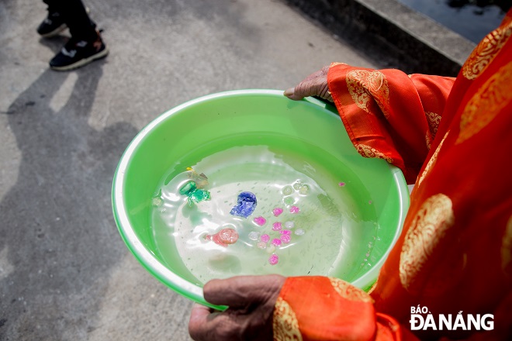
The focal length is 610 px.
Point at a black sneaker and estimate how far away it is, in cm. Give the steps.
Pixel: (78, 54)
Edge pixels: (50, 64), (105, 45)
Size in pixels = √((105 - 50)² + (64 - 45)²) = 58 px
Real size ≈ 25.0 cm
Distance = focal length · real size / size in pixels = 610 · 25.0 / 58 = 262.9 cm
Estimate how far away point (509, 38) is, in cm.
107.6
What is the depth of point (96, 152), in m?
2.261
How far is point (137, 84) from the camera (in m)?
2.541
